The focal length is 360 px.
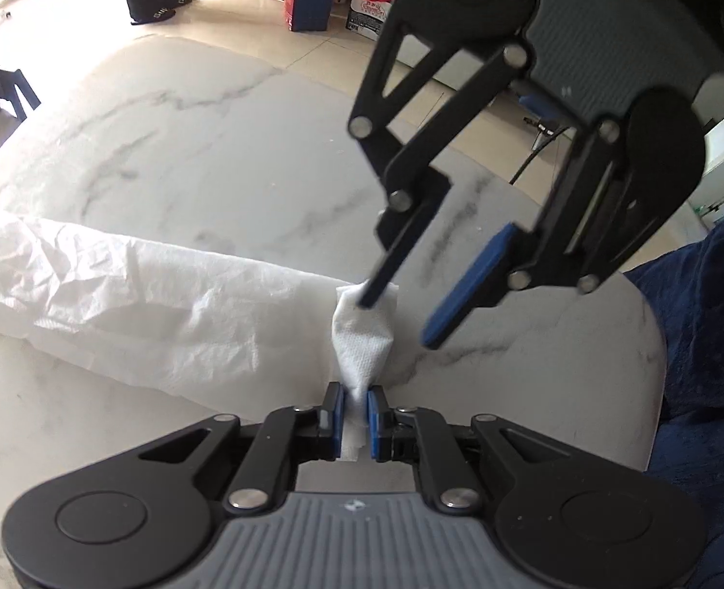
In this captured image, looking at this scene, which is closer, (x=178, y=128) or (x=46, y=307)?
(x=46, y=307)

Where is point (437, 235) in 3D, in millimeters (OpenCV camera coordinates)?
(41, -32, 190)

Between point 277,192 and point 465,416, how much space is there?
145mm

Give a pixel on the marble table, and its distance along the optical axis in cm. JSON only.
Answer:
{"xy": [169, 141], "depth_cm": 17.6}

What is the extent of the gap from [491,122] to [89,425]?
1.964 m

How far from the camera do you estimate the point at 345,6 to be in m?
1.464

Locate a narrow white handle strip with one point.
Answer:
(363, 345)

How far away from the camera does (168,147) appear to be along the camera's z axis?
175mm

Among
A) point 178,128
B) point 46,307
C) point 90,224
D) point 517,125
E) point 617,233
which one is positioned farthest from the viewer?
point 517,125

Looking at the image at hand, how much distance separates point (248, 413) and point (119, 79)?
252mm

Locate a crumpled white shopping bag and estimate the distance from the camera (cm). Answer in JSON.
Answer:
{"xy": [121, 302], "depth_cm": 12.5}

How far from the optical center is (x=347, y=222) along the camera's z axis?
18.1cm

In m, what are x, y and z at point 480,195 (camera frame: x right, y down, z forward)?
(0.073, -0.061, 0.208)

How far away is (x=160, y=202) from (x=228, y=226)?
4.2 cm

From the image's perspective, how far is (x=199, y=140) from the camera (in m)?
0.180

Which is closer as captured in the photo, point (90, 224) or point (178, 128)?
point (90, 224)

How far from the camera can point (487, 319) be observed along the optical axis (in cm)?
17.9

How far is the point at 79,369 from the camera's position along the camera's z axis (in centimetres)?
12.7

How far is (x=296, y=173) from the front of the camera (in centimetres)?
18.5

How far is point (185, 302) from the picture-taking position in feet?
0.434
